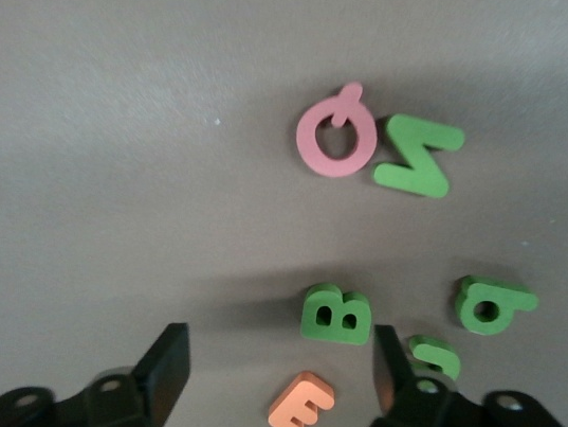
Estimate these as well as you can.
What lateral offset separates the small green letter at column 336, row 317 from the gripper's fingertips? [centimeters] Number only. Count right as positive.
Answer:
2.4
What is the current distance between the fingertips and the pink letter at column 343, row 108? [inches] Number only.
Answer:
4.0
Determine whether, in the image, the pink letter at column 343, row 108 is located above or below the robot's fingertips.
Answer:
above
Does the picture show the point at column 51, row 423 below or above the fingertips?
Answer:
below
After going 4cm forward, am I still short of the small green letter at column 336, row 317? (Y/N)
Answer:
N
